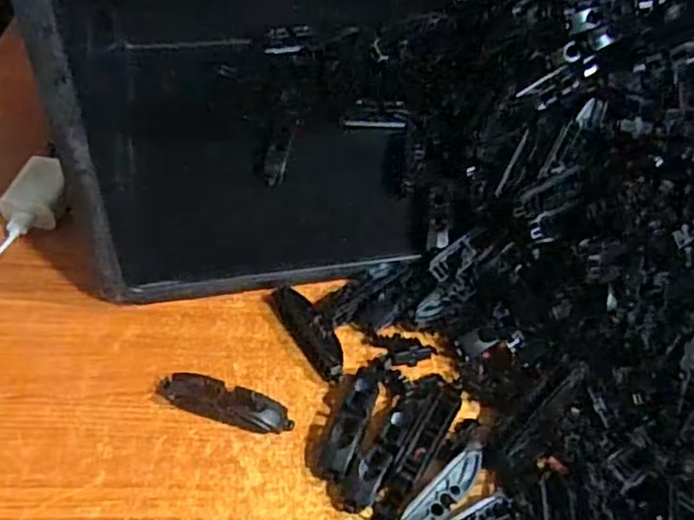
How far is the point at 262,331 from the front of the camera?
44.8 cm

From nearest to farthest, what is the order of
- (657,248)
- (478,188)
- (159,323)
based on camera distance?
1. (657,248)
2. (159,323)
3. (478,188)

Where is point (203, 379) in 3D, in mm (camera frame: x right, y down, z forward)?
(-88, 73, 400)

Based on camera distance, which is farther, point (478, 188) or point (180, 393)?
point (478, 188)

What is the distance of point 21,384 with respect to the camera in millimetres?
403

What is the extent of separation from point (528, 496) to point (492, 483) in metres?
0.03

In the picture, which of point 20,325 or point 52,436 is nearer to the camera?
point 52,436

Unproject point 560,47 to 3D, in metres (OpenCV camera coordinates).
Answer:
(0.182, -0.181, 0.557)

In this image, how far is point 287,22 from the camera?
0.65m

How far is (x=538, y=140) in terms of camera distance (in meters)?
0.52

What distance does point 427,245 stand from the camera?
0.48 meters

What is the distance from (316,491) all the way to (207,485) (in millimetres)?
62

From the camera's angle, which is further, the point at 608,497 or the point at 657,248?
the point at 657,248

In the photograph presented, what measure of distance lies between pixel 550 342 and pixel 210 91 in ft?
1.20

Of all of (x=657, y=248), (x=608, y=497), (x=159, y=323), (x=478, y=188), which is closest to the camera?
(x=608, y=497)

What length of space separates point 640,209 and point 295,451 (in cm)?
26.3

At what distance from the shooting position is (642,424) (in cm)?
38.2

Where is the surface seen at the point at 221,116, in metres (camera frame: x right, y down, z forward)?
(-0.109, -0.125, 0.571)

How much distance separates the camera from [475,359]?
437mm

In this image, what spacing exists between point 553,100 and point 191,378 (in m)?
0.36

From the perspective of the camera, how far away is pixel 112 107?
57.0 cm

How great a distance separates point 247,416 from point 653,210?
0.28 m

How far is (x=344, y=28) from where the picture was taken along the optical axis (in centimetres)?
65.3
